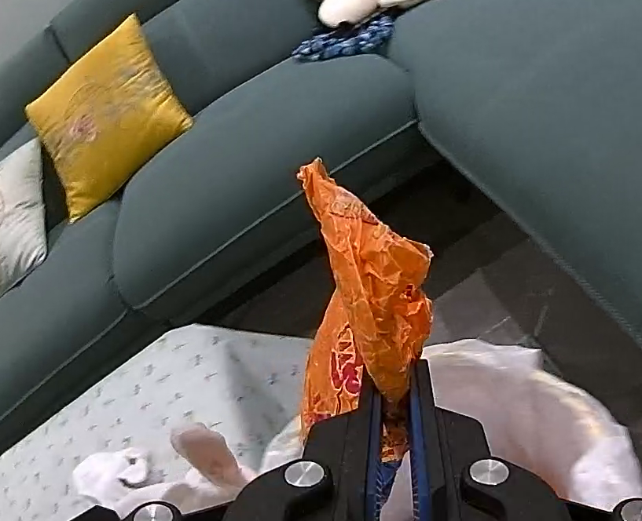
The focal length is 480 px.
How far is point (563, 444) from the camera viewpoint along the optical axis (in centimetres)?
30.0

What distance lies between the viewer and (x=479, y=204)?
3.594 feet

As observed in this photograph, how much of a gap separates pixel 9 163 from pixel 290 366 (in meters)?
1.179

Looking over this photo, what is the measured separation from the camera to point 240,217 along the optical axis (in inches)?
35.56

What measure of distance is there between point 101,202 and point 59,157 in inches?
7.45

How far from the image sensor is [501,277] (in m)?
0.935

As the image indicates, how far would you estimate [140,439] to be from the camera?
0.476m

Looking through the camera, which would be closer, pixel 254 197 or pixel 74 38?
pixel 254 197

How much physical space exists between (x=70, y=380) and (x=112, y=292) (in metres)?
0.248

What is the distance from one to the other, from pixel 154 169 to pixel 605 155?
939mm

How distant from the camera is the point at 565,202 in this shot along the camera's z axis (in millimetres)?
500

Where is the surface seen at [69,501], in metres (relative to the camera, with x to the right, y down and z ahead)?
(-0.305, 0.276, 0.466)

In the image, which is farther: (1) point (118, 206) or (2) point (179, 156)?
(1) point (118, 206)

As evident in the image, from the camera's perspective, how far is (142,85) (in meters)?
1.136

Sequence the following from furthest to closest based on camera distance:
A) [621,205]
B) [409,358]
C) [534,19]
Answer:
1. [534,19]
2. [621,205]
3. [409,358]

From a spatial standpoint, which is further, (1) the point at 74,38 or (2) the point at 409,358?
(1) the point at 74,38

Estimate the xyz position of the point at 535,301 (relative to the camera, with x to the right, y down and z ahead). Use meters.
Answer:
(0.401, 0.079, 0.853)

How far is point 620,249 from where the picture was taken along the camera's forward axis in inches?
16.93

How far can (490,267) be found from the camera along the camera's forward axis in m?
0.967

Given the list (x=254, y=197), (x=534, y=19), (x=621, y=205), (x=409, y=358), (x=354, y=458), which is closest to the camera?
(x=354, y=458)

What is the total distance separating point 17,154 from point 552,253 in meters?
1.404

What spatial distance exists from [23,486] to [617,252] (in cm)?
79.6

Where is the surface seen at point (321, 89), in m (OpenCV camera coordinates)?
(-0.007, -0.342, 0.941)
